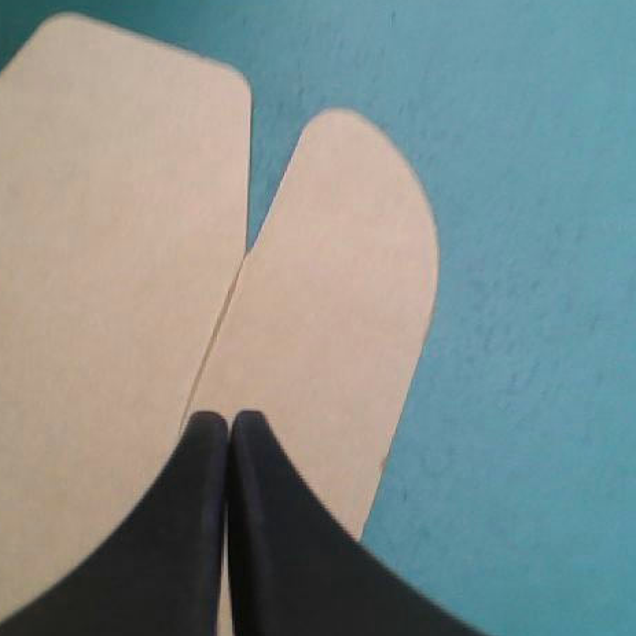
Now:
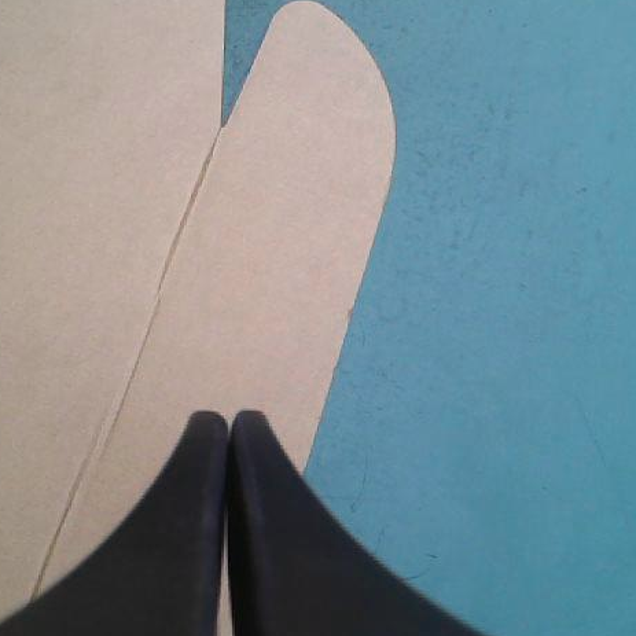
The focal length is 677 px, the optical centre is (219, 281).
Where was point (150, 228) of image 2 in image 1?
[171, 365]
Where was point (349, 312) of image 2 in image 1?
[381, 463]
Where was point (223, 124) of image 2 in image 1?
[248, 250]
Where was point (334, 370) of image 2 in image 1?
[362, 528]
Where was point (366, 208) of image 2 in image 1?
[404, 342]
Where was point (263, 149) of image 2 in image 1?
[292, 273]
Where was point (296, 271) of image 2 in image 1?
[324, 415]
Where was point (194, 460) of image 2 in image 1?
on the gripper
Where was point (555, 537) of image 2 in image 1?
out of view
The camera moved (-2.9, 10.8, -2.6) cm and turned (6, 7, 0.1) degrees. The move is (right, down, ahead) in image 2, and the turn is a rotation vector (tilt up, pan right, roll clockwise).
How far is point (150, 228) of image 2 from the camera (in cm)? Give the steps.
In image 1: (171, 365)
Lens distortion: small
Corrected for the turn = (171, 365) rotated by (-6, -7, -0.1) degrees = (85, 440)
Disparity in y = 440 - 228 = 212 px
Pixels from centre = 440 - 281 = 159 px
Depth = (focal length × move down - pixels from centre × move ahead) / disparity = (677 × 10.8 - 159 × (-2.6)) / 212 = (7311.6 - (-413.4)) / 212 = 7725 / 212 = 36.4 cm
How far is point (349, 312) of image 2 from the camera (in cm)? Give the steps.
In image 1: (381, 463)
Lens distortion: small
Corrected for the turn = (381, 463) rotated by (-6, -7, -0.1) degrees = (300, 536)
Disparity in y = 536 - 312 = 224 px
Pixels from centre = 536 - 281 = 255 px
Depth = (focal length × move down - pixels from centre × move ahead) / disparity = (677 × 10.8 - 255 × (-2.6)) / 224 = (7311.6 - (-663)) / 224 = 7974.6 / 224 = 35.6 cm
